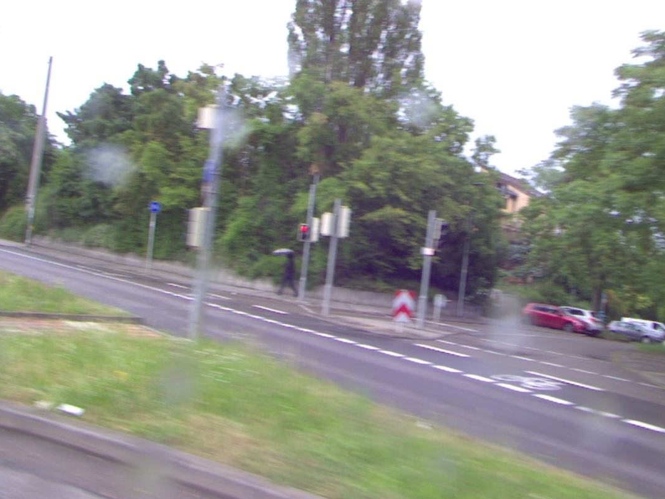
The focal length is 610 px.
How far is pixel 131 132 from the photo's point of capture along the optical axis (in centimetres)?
3387

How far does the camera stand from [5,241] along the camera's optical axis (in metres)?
44.9

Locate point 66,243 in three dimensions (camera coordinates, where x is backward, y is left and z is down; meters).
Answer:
(-38.63, 15.83, -0.27)

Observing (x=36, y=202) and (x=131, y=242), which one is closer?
(x=131, y=242)

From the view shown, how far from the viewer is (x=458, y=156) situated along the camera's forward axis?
30781mm

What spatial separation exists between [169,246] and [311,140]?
8792 millimetres

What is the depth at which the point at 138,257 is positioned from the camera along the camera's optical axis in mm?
32073

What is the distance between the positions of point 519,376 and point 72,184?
32354 mm

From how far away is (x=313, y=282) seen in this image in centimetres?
2488

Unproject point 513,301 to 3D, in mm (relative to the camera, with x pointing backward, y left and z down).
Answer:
(-39954, -12202, 3362)

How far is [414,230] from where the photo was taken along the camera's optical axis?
2560 centimetres

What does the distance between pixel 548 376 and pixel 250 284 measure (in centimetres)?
1623

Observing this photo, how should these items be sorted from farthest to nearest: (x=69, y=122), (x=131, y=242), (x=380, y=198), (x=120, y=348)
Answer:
(x=69, y=122) > (x=131, y=242) > (x=380, y=198) > (x=120, y=348)

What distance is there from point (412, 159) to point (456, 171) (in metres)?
4.15

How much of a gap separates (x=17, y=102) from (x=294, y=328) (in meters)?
48.9

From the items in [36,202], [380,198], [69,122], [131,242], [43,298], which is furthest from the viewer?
[36,202]

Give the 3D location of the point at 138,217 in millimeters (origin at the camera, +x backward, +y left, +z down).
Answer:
(-31596, 9511, -1497)

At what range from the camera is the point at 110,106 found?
111 ft

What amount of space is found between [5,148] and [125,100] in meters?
19.7

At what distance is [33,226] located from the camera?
41.7 m

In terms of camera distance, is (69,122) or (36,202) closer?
(69,122)

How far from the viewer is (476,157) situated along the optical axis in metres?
27.5

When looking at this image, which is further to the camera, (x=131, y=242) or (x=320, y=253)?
(x=131, y=242)
